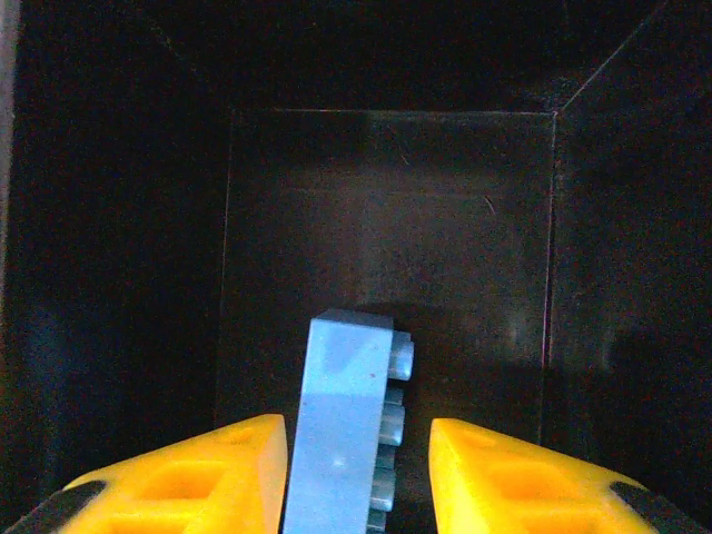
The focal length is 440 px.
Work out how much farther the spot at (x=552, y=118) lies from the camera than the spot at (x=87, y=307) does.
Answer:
1.7 inches
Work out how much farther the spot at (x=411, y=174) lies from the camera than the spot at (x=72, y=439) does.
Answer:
1.9 inches
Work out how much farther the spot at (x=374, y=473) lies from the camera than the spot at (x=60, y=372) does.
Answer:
0.9 inches
